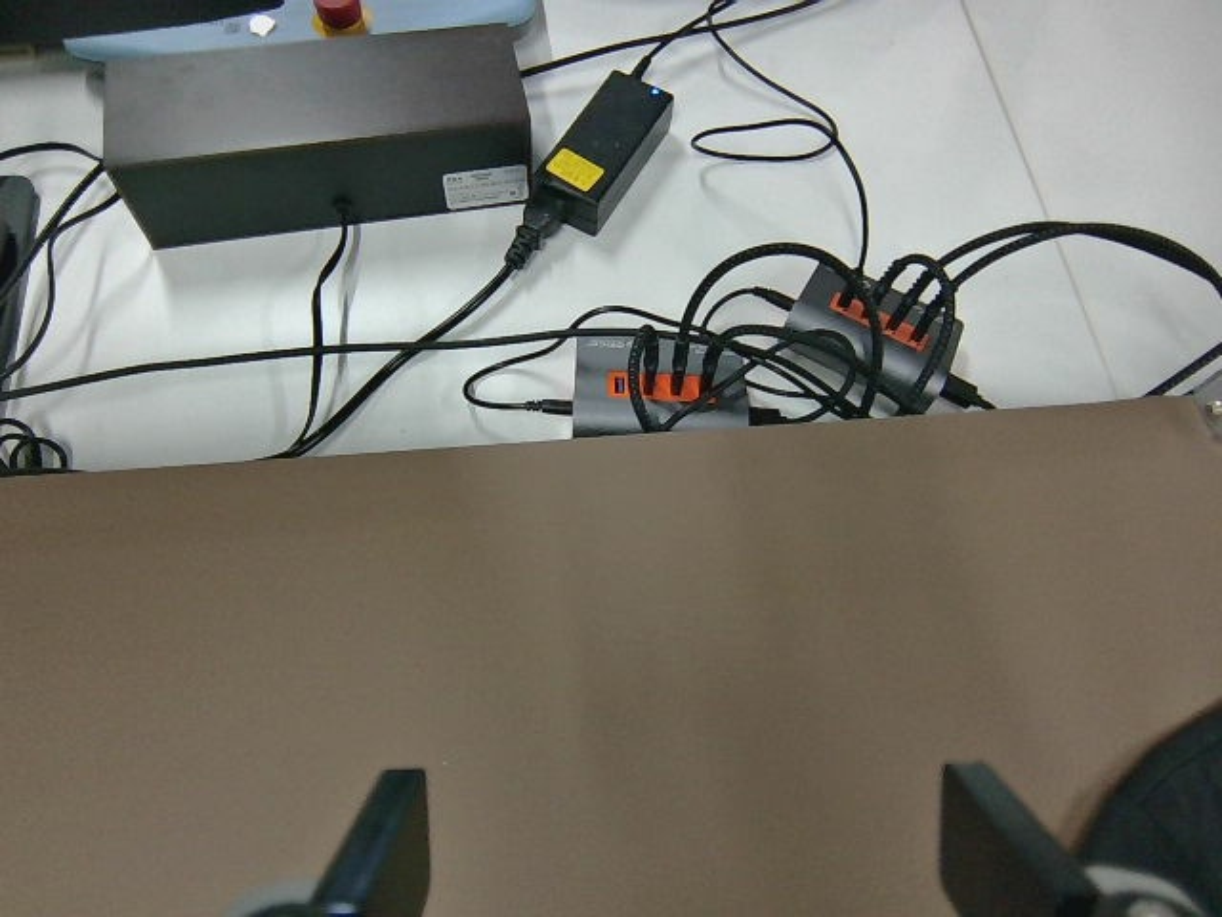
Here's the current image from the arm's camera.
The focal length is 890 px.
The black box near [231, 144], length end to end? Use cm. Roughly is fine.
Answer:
Probably 21 centimeters.
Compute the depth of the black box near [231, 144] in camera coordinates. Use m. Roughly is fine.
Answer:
Approximately 0.44 meters.
